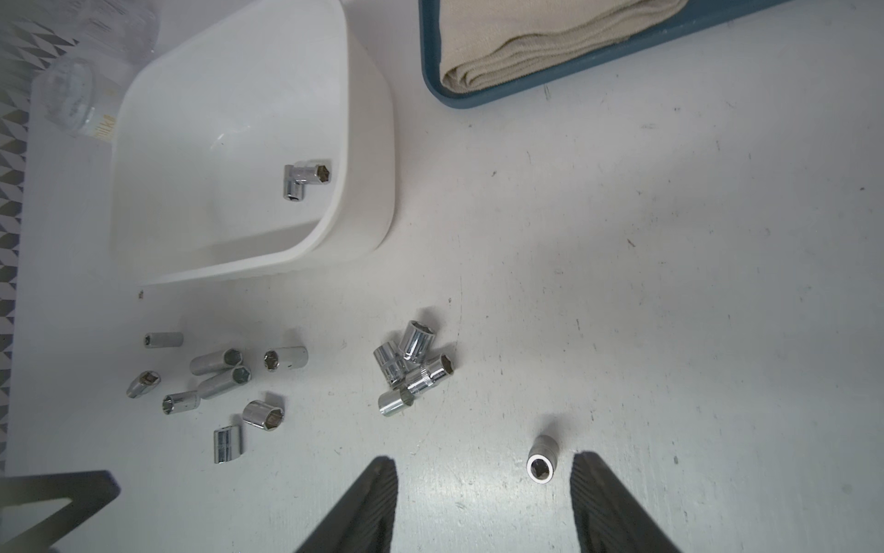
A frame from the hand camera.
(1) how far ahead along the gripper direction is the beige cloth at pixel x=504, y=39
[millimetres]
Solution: about 157 mm
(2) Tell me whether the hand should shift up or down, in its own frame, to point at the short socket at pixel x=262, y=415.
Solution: down
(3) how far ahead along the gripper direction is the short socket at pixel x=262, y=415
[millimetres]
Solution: about 106 mm
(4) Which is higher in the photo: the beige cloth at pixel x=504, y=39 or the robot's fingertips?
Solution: the beige cloth at pixel x=504, y=39
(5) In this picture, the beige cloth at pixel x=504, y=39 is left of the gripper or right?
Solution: right
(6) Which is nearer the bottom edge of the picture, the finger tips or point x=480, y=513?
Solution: point x=480, y=513
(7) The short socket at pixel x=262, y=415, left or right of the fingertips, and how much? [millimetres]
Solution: 153 mm to the left
